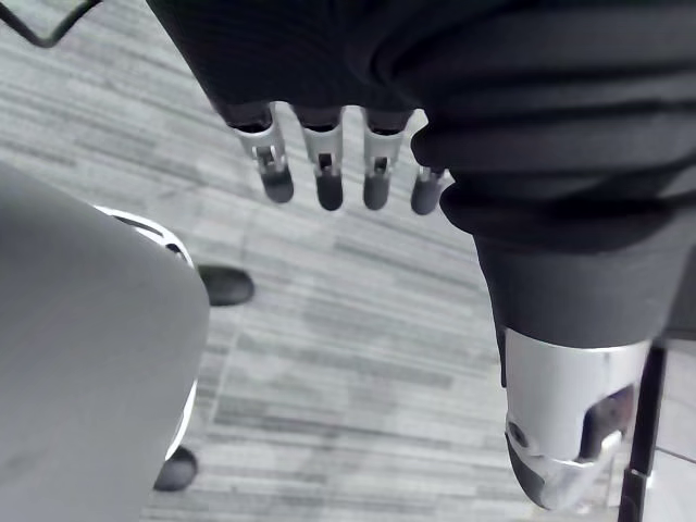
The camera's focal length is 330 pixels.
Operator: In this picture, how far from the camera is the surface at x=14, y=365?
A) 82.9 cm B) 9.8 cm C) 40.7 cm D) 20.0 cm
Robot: B
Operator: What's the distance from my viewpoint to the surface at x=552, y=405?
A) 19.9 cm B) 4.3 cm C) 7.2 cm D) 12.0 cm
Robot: C
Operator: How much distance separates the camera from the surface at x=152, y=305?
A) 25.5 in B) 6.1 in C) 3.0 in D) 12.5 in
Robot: B
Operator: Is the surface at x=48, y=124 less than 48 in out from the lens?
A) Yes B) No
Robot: A
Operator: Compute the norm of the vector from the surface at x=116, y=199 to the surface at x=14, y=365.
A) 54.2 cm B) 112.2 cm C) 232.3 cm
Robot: A
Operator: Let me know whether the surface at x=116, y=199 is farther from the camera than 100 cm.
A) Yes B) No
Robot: B
